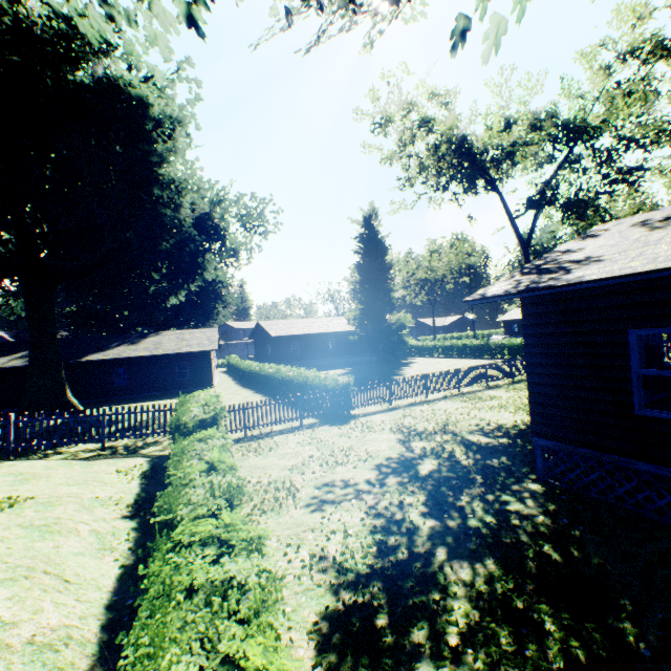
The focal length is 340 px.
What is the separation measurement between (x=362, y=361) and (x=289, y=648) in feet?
146

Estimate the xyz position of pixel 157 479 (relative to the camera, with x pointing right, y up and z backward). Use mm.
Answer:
(-5082, -4122, -9594)

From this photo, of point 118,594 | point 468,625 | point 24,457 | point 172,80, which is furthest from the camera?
point 172,80

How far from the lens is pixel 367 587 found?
513cm

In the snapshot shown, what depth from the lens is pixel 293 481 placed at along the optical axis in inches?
361

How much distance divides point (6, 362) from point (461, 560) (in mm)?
35175

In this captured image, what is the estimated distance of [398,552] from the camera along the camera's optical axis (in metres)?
5.90

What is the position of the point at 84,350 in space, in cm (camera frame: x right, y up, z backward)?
(-2193, -133, -2930)

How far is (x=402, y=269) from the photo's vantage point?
2689 inches

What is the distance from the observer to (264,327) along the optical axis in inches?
1671

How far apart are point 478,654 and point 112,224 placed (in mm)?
27915

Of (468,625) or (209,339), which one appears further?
(209,339)

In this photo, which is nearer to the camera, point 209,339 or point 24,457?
point 24,457

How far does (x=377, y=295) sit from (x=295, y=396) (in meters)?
29.9

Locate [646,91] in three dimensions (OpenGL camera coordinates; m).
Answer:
(15.03, 11.78, -16.22)

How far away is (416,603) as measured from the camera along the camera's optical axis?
4.67 m

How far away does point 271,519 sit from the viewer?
7.32 metres

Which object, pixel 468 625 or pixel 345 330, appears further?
pixel 345 330

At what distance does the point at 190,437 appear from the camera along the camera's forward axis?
8.27 metres

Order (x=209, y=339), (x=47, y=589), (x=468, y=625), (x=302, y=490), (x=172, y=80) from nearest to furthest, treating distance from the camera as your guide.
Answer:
(x=468, y=625)
(x=47, y=589)
(x=302, y=490)
(x=172, y=80)
(x=209, y=339)

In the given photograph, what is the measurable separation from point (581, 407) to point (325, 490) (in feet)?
20.1

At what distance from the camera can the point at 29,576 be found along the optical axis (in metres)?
4.68

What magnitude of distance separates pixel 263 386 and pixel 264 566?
1003 inches
